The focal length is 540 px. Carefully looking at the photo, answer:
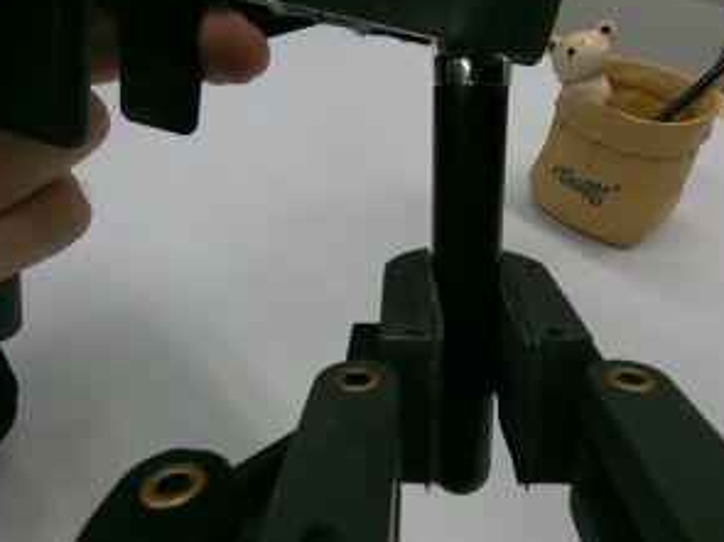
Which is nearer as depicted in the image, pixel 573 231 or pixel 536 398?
pixel 536 398

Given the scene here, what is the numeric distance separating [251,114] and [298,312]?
21.4 centimetres

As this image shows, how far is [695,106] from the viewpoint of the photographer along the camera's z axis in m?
0.258

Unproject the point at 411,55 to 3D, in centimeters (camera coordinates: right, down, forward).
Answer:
(4.7, -20.1, 49.0)

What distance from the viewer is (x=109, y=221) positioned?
0.322 meters

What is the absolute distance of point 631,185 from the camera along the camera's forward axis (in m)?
0.255

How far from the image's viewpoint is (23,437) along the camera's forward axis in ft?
0.729

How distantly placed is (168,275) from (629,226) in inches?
9.59

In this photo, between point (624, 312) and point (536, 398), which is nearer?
point (536, 398)

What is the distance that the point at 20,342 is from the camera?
0.848 feet

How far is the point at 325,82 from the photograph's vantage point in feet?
1.485

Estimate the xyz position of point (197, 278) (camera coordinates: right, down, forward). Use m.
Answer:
(-0.083, 0.004, 0.283)

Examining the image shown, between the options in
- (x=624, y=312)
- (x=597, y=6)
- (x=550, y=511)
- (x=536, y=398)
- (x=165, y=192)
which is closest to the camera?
(x=536, y=398)

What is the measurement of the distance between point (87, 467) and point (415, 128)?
0.952ft

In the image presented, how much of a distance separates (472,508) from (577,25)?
1.567 m

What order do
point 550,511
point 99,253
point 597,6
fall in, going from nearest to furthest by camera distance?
point 550,511 < point 99,253 < point 597,6

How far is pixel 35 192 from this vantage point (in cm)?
11.9

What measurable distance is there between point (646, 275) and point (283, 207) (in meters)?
0.209

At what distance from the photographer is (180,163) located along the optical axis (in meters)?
0.365

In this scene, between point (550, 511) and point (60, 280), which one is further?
point (60, 280)

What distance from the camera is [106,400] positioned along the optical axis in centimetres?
23.2

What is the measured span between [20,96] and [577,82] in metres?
0.236

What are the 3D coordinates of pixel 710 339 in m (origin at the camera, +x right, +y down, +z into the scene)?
(0.163, 0.032, 0.234)
